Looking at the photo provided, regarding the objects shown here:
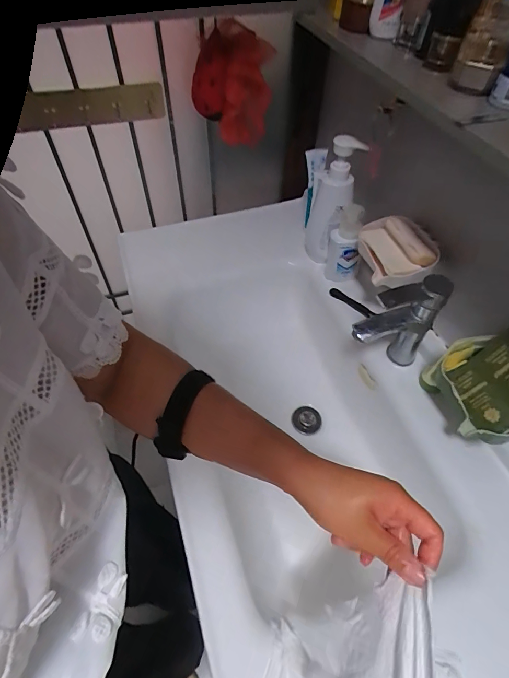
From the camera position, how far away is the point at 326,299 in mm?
767

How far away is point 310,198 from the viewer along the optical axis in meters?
0.763

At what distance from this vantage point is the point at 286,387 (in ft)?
2.658

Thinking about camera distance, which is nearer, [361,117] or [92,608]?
[92,608]

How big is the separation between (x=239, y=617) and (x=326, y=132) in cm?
79.1

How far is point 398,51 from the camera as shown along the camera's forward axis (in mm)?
470

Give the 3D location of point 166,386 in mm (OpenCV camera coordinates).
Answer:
(-81, 44, 346)

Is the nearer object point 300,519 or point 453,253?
point 300,519

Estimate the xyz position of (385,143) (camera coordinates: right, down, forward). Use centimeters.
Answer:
(21.0, -31.4, 60.4)

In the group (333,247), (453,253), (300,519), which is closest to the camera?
(300,519)

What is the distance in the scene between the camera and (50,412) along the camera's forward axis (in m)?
0.259

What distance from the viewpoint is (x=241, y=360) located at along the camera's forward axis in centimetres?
87.2

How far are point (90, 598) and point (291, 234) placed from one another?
0.727m

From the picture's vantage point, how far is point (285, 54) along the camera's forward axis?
0.660 meters

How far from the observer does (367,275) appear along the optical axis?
2.391ft

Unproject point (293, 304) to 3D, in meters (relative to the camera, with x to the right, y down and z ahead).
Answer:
(0.087, -0.076, 0.826)

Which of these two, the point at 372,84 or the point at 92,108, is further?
the point at 92,108

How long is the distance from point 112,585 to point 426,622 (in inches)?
9.53

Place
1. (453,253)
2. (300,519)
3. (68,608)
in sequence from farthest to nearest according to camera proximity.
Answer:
(453,253) → (300,519) → (68,608)

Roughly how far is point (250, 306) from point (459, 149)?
54.5cm

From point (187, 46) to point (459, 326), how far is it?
0.647m

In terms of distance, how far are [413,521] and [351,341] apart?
449mm

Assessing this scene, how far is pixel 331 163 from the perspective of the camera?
64.4 centimetres
